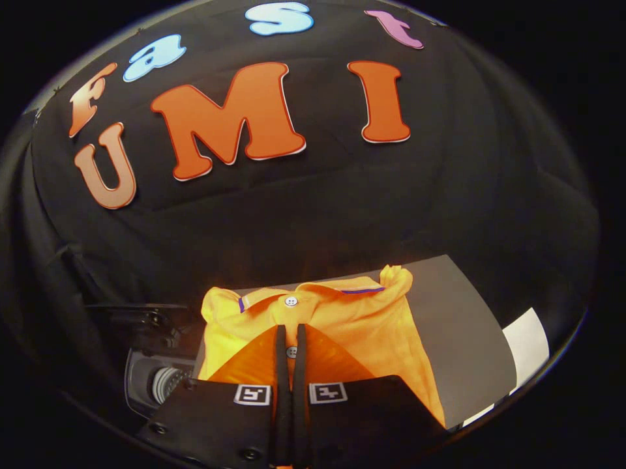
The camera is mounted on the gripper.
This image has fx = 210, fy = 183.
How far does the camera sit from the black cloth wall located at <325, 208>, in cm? 62.9
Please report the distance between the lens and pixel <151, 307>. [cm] 29.9
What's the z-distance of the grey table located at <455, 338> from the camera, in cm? 17.9
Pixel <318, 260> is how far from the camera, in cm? 73.5
